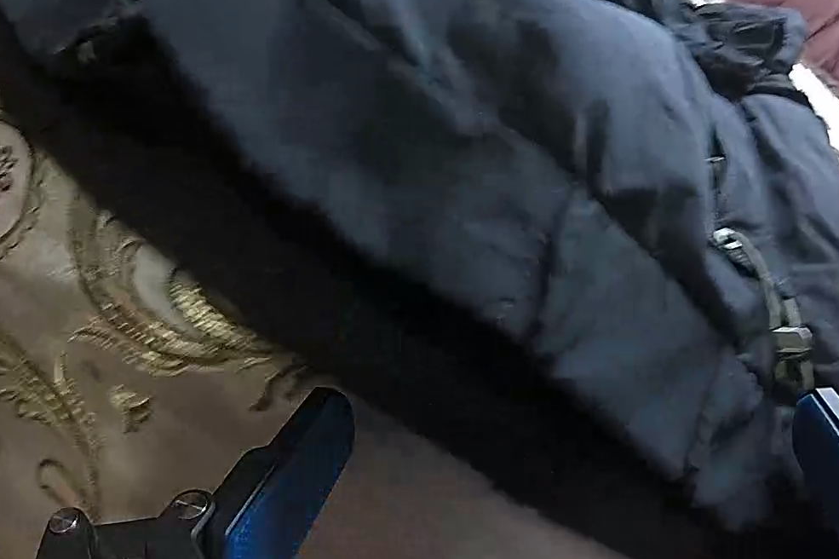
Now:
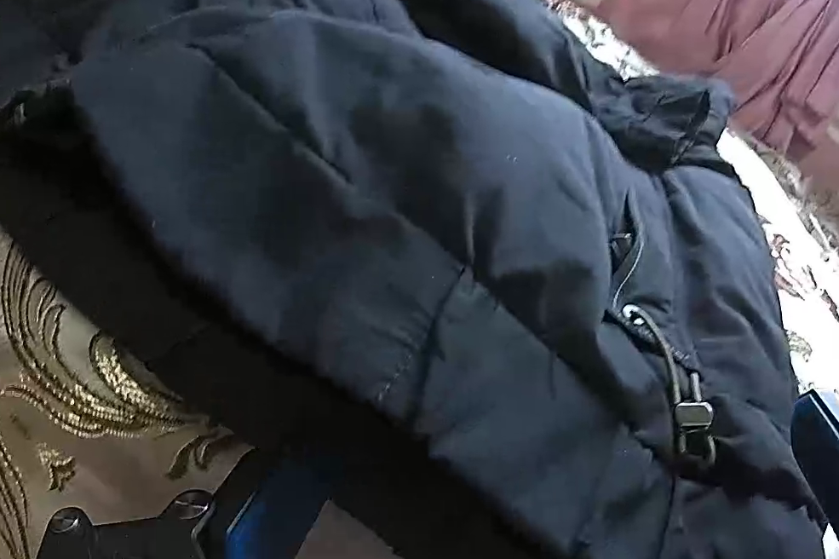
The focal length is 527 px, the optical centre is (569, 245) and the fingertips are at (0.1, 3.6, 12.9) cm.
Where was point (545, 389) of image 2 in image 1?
[658, 308]
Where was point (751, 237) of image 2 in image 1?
[831, 167]
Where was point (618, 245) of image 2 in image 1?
[713, 168]
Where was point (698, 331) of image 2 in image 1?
[789, 258]
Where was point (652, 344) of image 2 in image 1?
[748, 268]
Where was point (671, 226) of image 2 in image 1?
[755, 152]
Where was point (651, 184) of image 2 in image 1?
[732, 110]
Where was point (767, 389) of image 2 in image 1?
out of view
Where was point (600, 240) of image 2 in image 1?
[701, 161]
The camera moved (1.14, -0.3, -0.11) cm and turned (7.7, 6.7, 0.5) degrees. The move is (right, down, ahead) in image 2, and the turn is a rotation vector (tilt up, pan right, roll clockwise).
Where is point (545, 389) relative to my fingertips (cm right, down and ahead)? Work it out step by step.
Match in image 1: (658, 308)
Lens distortion: small
Corrected for the turn = (658, 308) rotated by (-7.7, -6.7, -0.5) degrees = (598, 380)
Parallax in x = 598 - 545 = 53 px
Pixels from centre = 598 - 569 = 29 px
Depth = (focal length * move right - pixels from centre * move ahead) / parallax = (527 * 1.14 - 29 * (-0.11)) / 53 = (600.78 - (-3.19)) / 53 = 603.97 / 53 = 11.4 cm
Right of the camera = (x - centre x) * depth / focal length = (545 - 569) * 11.4 / 527 = -0.5 cm
Down from the camera = (y - centre y) * depth / focal length = (389 - 245) * 11.4 / 527 = 3.1 cm
Offset = (right, down, depth) - fingertips = (-0.5, 3.1, 11.4) - (0.1, 3.6, 12.9) = (-0.6, -0.5, -1.5) cm
Is that point where the fingertips would close? yes
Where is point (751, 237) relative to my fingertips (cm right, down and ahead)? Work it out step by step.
Match in image 1: (831, 167)
Lens distortion: too large to triangulate
Depth by eye ~ 29.3 cm
Right of the camera ~ 10.6 cm
Down from the camera ~ -0.5 cm
Offset = (right, down, depth) - fingertips = (10.6, -0.5, 29.3) - (0.1, 3.6, 12.9) = (10.5, -4.1, 16.4) cm
Is that point where the fingertips would close? no
